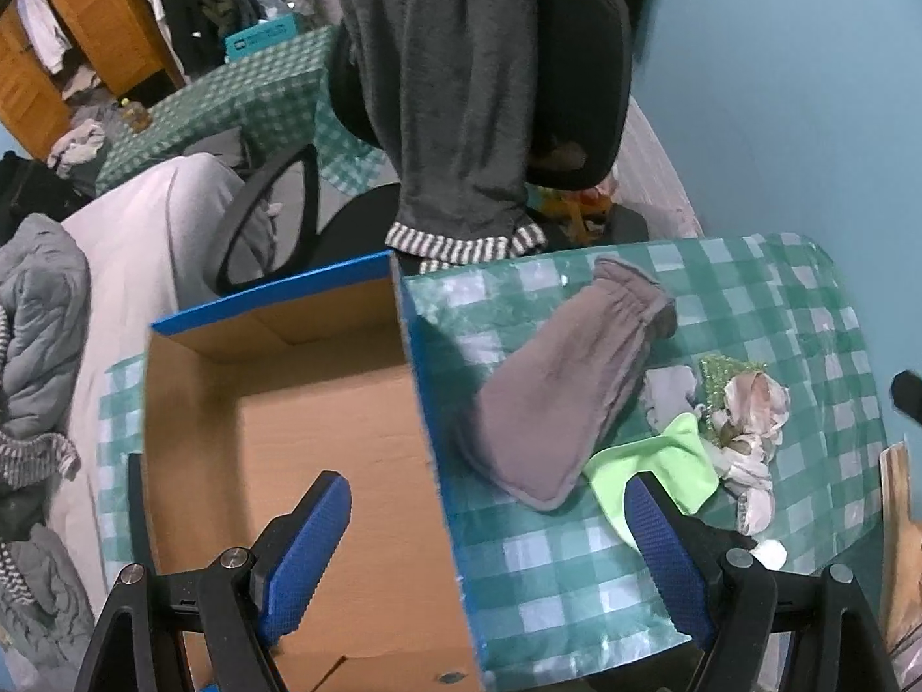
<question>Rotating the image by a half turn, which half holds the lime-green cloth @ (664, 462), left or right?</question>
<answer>Left</answer>
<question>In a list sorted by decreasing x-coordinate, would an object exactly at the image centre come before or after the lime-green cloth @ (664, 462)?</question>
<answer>After</answer>
